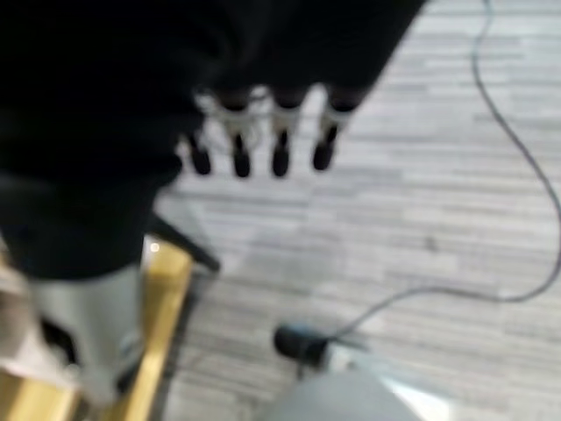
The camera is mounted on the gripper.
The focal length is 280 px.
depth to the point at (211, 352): 625 mm
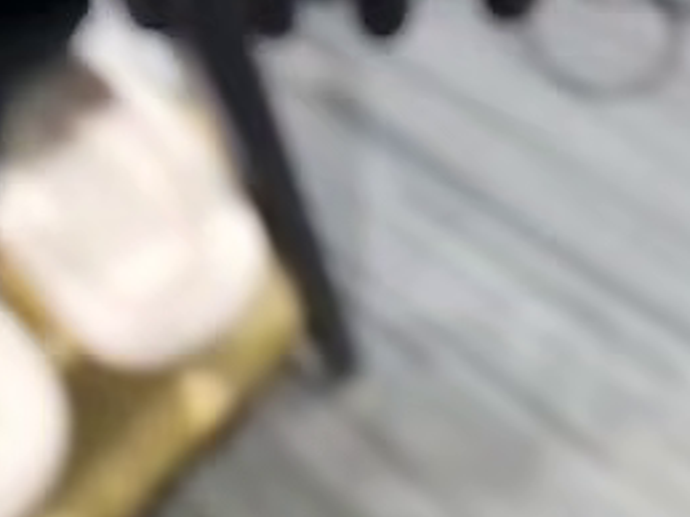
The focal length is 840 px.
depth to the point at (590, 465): 655 mm
